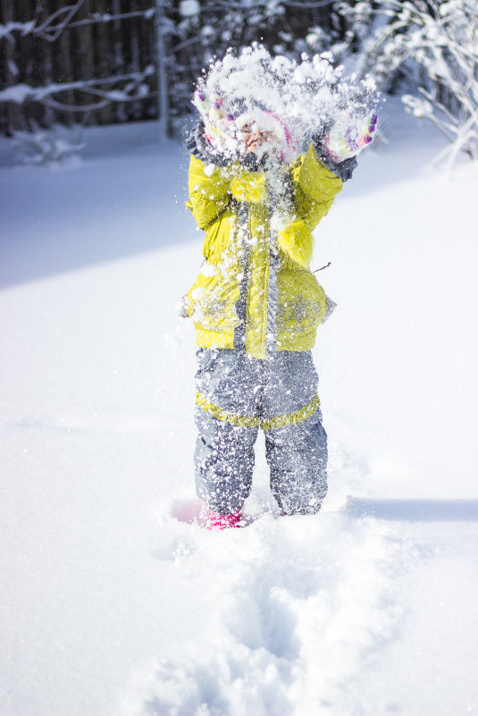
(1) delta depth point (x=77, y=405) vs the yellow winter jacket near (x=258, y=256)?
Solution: 0.89 meters behind.
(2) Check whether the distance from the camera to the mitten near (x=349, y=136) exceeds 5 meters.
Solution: No.
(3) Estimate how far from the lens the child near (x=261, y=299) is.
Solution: The child near (x=261, y=299) sits about 2.25 meters away.
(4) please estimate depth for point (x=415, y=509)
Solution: 2.52 meters from the camera.
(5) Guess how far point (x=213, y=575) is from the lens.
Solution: It's about 2.29 meters away.
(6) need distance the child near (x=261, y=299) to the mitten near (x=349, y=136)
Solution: It comes to 0.42 meters.
